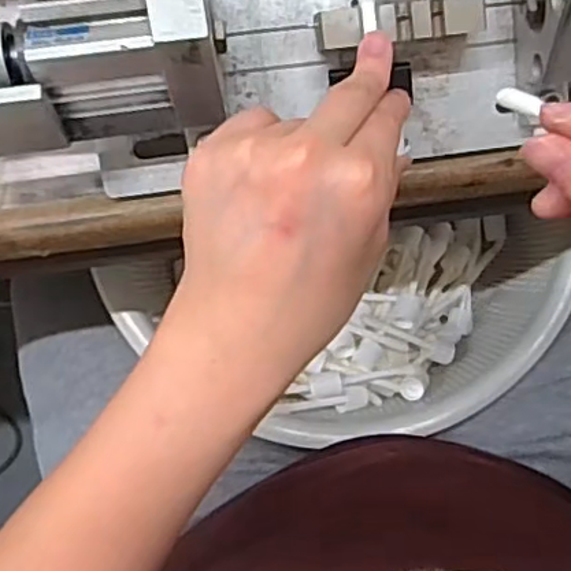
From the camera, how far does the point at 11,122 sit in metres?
0.311

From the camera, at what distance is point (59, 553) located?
0.291m

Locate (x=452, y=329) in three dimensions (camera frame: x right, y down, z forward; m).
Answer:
(0.138, 0.035, 0.635)

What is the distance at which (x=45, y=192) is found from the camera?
0.389 m

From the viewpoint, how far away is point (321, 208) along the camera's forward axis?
25.8 centimetres

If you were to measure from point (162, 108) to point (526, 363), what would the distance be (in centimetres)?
34.6

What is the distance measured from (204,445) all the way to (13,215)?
0.544 ft

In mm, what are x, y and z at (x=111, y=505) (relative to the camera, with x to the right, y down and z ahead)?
(-60, 77, 285)

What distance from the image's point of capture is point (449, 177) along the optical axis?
0.380m

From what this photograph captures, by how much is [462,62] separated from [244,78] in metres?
0.102

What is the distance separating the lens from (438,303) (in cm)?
62.8

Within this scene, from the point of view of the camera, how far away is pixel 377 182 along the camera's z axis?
259mm

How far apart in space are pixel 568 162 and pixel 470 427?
0.333m

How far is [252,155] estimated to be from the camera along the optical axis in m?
0.263

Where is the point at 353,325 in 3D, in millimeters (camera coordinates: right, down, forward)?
(53, 29, 591)

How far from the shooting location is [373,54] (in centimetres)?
31.7
